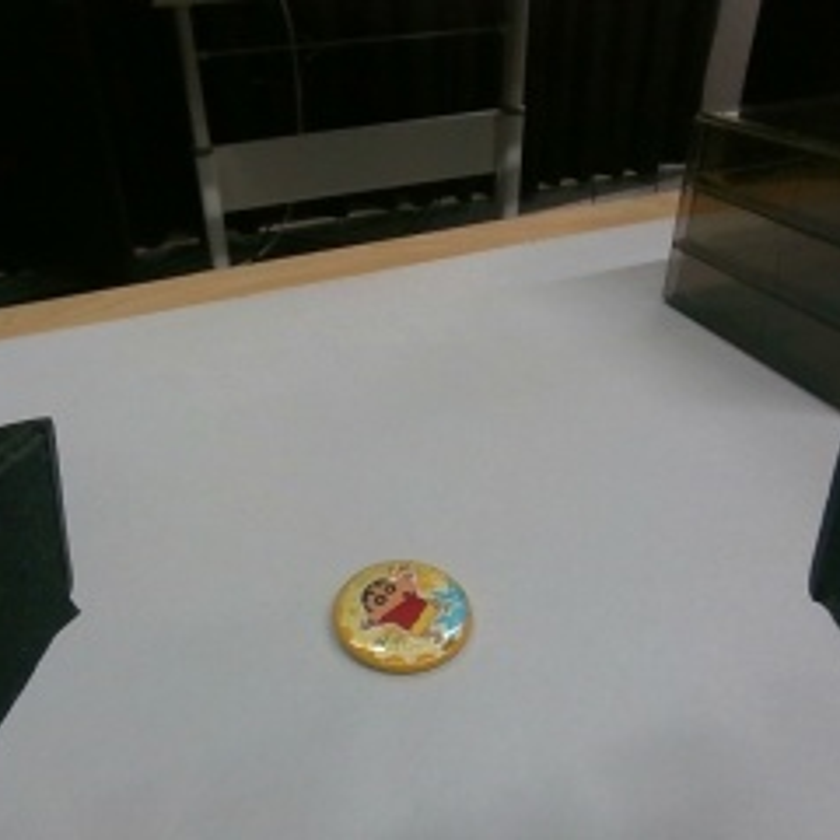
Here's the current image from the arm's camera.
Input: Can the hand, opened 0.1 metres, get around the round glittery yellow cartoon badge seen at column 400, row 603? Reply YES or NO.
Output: YES.
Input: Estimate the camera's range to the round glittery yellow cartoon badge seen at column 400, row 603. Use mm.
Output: 245
